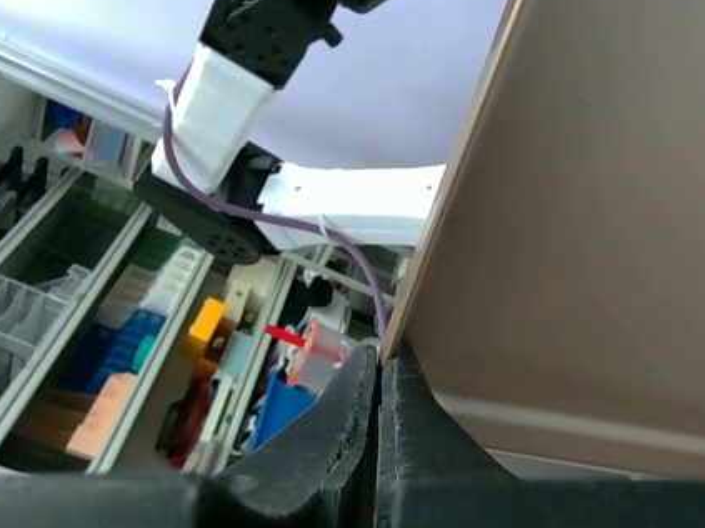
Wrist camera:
farther from viewpoint pixel (5, 408) vs pixel (550, 343): pixel (5, 408)
depth to pixel (310, 295): 2.76 meters
camera depth of pixel (7, 87): 2.49 meters
depth of pixel (90, 150): 2.68 meters
lens-to-pixel (325, 270) distance: 2.74 meters
